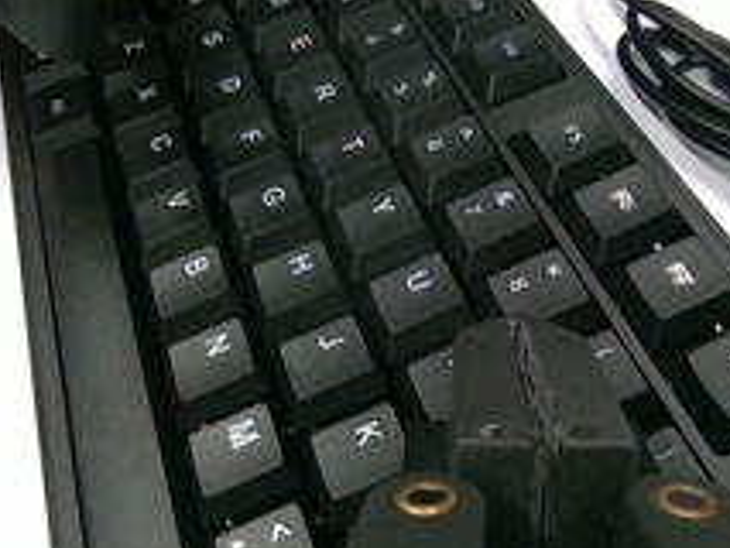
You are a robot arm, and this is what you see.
1. How far does the surface at column 114, row 131 lie from the point of view of this shot? (Unit: cm) Reply in plain English.
The surface at column 114, row 131 has a depth from the camera of 18.1 cm.
2. Which is the more distant of the surface at column 32, row 244 and the surface at column 502, row 371? Reply in plain English.
Given the surface at column 32, row 244 and the surface at column 502, row 371, the farther one from the lens is the surface at column 32, row 244.
3. How far off is the surface at column 502, row 371 from the surface at column 145, row 457? (Unit: cm) Reply in plain English.
Measured in 3D, the distance from the surface at column 145, row 457 to the surface at column 502, row 371 is 7.4 cm.
4. how far apart the surface at column 32, row 244 and the surface at column 639, row 80
(Unit: cm) Reply in plain English.
A string stretched from the surface at column 32, row 244 to the surface at column 639, row 80 would measure 14.0 cm.
5. How far is the surface at column 656, row 481 from me, looking through this camera? (Unit: cm) Reply in plain English.
The depth at the surface at column 656, row 481 is 6.5 cm.
6. Check which of the surface at column 570, row 416 and the surface at column 639, row 80 is farther from the camera. Reply in plain English.
Comparing the surface at column 639, row 80 and the surface at column 570, row 416, the more distant object is the surface at column 639, row 80.
7. Are the camera and the surface at column 145, row 457 less than 5 cm apart? Reply YES or NO.
NO.
